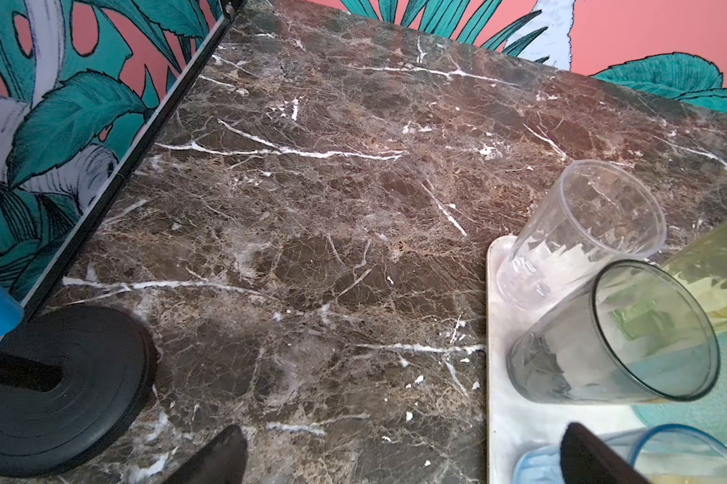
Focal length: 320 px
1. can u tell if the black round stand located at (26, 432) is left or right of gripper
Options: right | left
left
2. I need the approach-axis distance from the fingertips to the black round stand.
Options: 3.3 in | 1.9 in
3.3 in
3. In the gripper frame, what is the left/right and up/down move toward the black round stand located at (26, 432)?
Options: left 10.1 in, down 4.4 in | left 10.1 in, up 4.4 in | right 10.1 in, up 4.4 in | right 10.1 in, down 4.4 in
left 10.1 in, down 4.4 in
